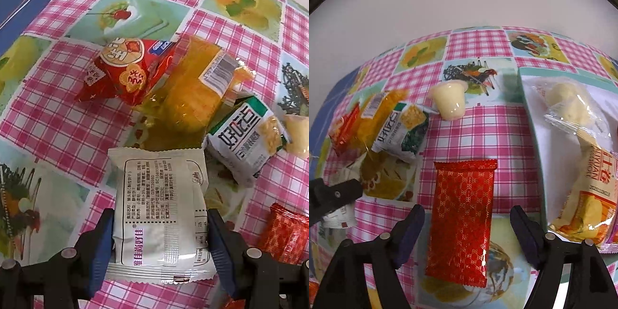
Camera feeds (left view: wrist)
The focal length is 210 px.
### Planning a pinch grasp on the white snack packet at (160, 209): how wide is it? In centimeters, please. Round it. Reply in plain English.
Maybe 5 centimeters.

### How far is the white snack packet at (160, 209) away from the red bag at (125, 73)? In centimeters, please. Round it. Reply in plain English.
Approximately 9 centimeters.

